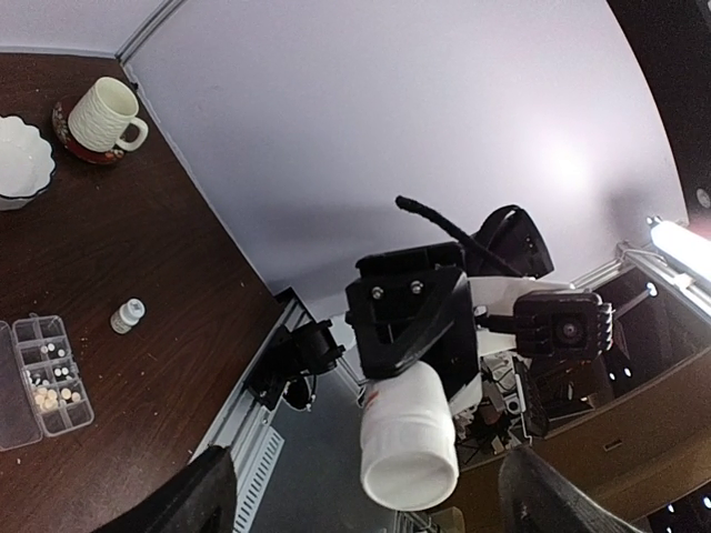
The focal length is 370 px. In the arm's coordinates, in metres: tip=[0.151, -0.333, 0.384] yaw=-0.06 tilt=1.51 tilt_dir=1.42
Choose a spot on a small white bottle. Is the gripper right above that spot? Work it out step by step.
Small white bottle: pixel (131, 311)
Where the gripper would land: (41, 527)
Error right in the picture ≈ -0.047 m, ignoring height (the point only appears right of the landing spot because of the viewpoint)
Error up in the picture ≈ 0.263 m
Picture right, in the arm's axes = (cos(yaw), sin(yaw)) = (cos(-0.06), sin(-0.06)) = (0.998, -0.060)
Picture up, in the arm's axes = (-sin(yaw), cos(yaw)) = (0.060, 0.998)
Move = error right × picture right + error up × picture up = -0.047 × (0.998, -0.060) + 0.263 × (0.060, 0.998) = (-0.031, 0.265) m
New position = tip + move = (0.151, -0.333) + (-0.031, 0.265) = (0.120, -0.068) m
Distance to move = √((-0.031)² + 0.265²) = 0.267 m
Lined up (within 0.02 m)? 0.267 ≥ 0.02, so no
